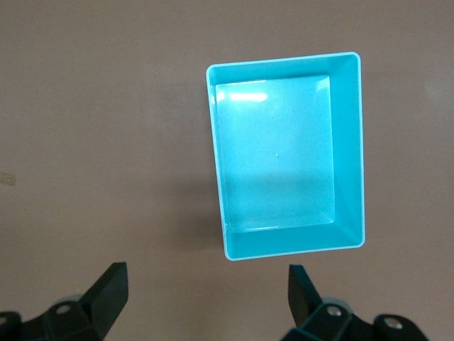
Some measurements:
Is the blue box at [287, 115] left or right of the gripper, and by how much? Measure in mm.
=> Right: 128 mm
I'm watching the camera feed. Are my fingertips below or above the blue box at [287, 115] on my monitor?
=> Below
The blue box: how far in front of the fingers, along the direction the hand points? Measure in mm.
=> 383 mm
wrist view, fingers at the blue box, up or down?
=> Up
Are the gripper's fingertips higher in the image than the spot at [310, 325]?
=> Yes
